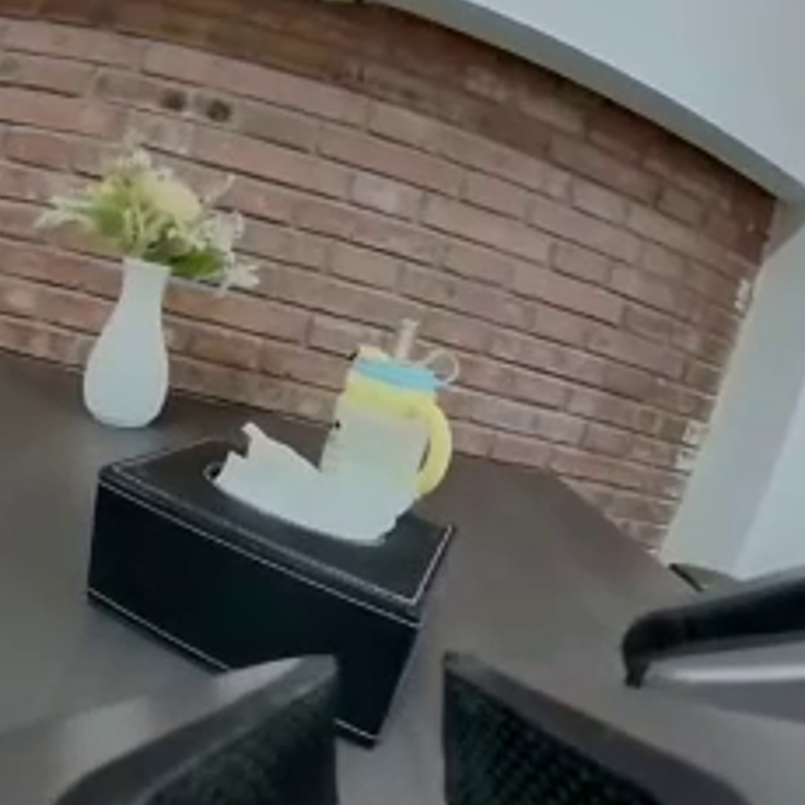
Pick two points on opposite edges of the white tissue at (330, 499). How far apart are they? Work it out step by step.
Actual size: about 11.5 cm
Opposite edges: (228, 456), (389, 524)
Apparent size = sqrt((389 - 228)^2 + (524 - 456)^2) = 175 px
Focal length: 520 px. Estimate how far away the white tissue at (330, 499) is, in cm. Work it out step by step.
Depth = focal length * actual size / apparent size = 520 * 11.5 / 175 = 34.2 cm
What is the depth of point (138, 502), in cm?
28.8
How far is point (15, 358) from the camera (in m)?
0.733
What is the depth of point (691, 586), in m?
0.673
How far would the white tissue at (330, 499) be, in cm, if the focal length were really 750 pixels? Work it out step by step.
Depth = focal length * actual size / apparent size = 750 * 11.5 / 175 = 49.3 cm
